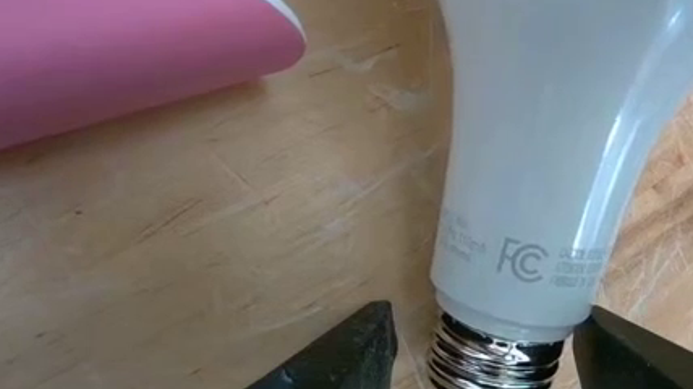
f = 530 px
1. Drag the lightbulb at (593, 20) horizontally toward the nearest side edge of the frame. Which of its sides is at the back, left or right?
left
2. Mirror this picture across its vertical midline: is the shiny fitting at (491, 373) now right or left of centre?
left
3. Moving the shiny fitting at (491, 373) which way, left or right, would make it more off-centre in the picture?
right
